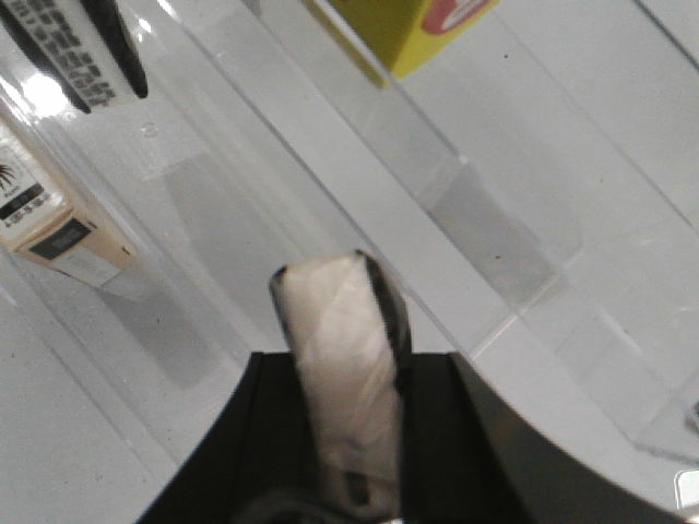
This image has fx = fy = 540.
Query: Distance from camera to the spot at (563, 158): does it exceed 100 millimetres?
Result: Yes
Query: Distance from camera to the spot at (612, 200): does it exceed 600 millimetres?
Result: No
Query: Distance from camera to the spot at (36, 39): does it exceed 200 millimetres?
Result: No
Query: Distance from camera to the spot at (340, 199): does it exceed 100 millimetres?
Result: Yes
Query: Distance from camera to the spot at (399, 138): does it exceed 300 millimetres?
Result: No
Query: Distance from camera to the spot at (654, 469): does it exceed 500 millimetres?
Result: No
